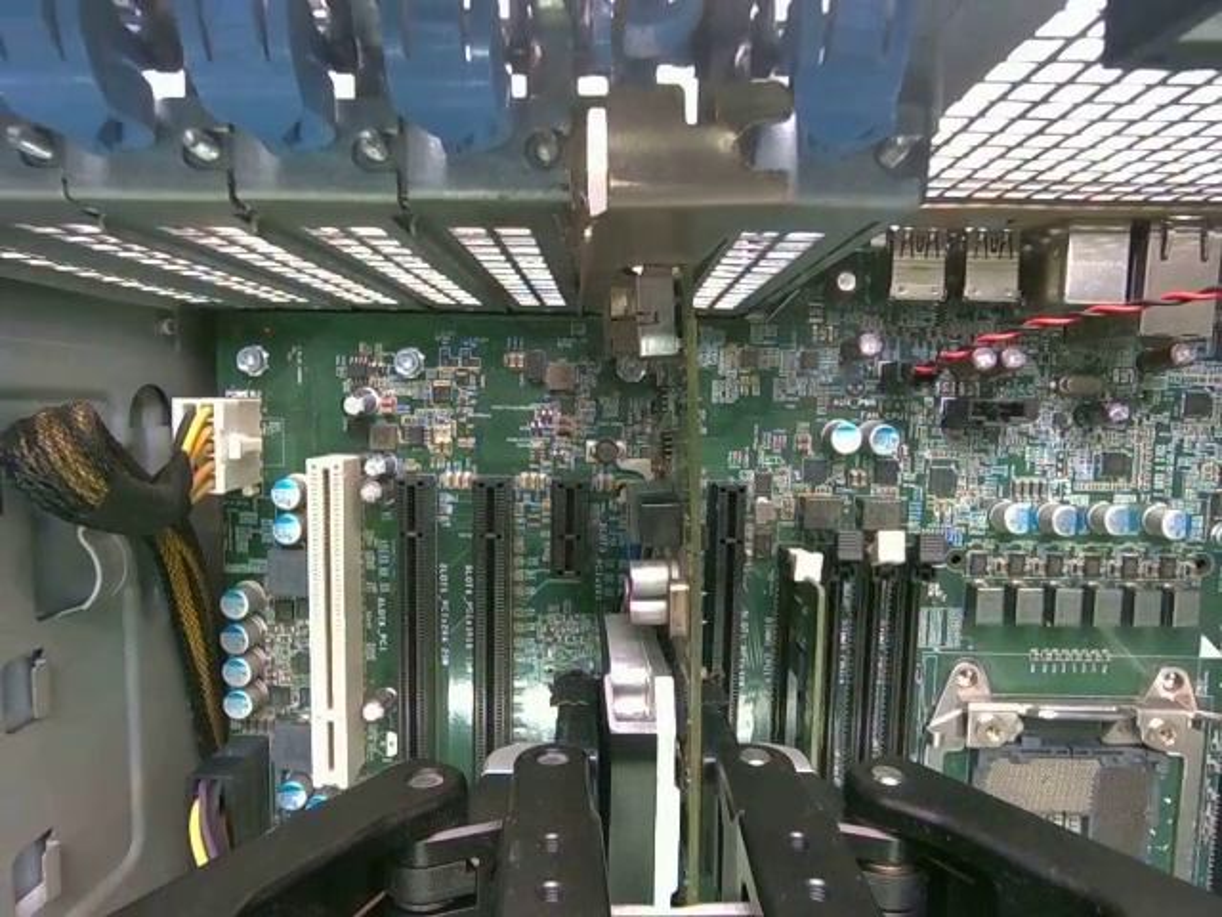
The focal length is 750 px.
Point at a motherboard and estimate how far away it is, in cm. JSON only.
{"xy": [1003, 621], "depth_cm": 19.8}
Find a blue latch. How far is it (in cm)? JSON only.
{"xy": [256, 56], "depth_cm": 7.4}
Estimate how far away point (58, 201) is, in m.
0.092
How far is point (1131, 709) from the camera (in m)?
0.200
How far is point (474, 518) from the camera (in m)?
0.199
